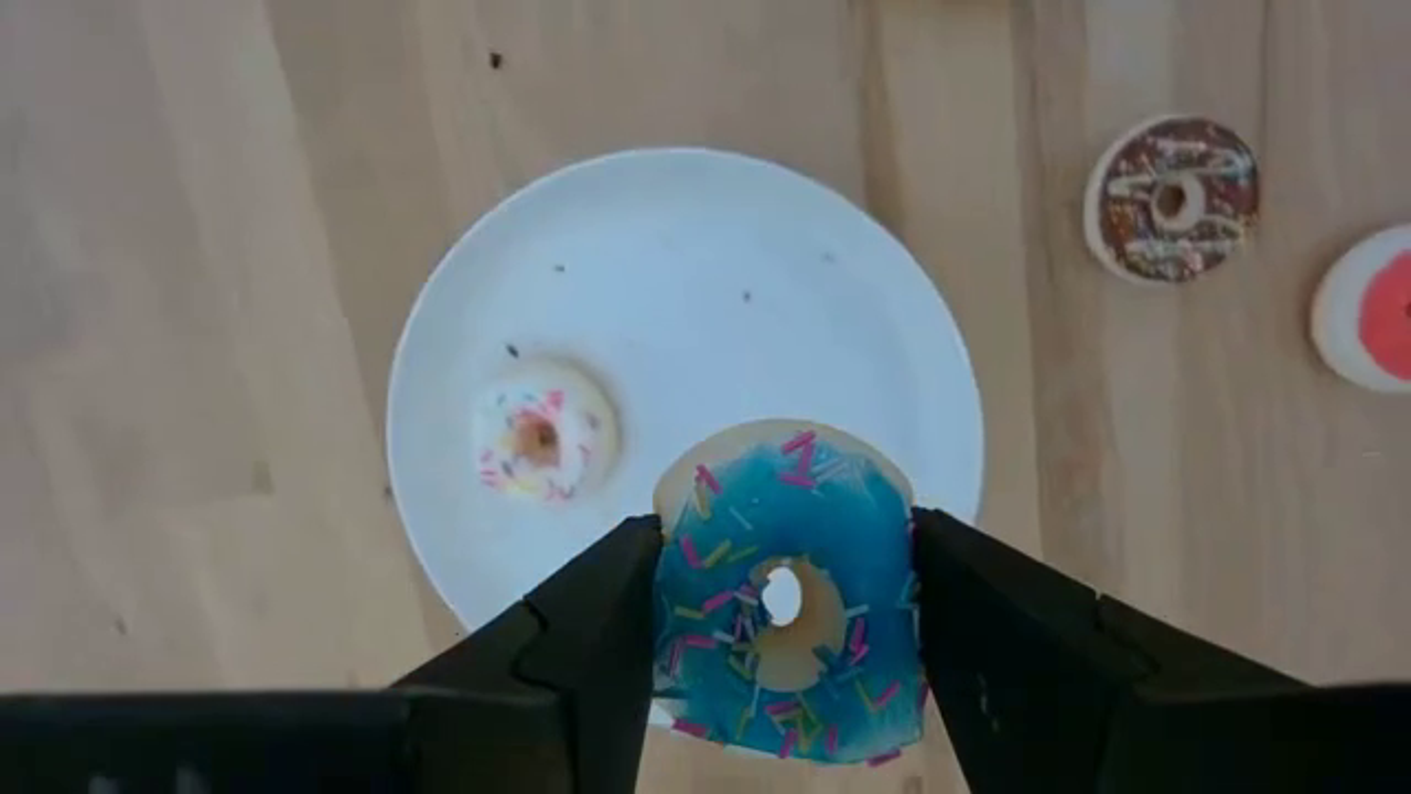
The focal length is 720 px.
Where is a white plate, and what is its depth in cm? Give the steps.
Pixel: (673, 265)
Edges: (388, 427), (943, 302)
Size in the image = √((943 - 388)² + (427 - 302)²) = 569 px
Real size ≈ 18.4 cm
Distance = focal length · real size / size in the image = 720 · 18.4 / 569 = 23.3 cm
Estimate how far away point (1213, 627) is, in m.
0.253
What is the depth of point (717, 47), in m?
0.225
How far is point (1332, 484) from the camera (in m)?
0.238
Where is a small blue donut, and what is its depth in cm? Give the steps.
Pixel: (796, 506)
Edges: (658, 596), (913, 596)
Size in the image = 913 - 658 = 255 px
Real size ≈ 3.3 cm
Distance = focal length · real size / size in the image = 720 · 3.3 / 255 = 9.3 cm
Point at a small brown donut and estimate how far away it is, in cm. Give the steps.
Pixel: (1173, 184)
Edges: (1171, 117), (1171, 281)
Size in the image = 281 - 117 = 164 px
Real size ≈ 4.7 cm
Distance = focal length · real size / size in the image = 720 · 4.7 / 164 = 20.6 cm
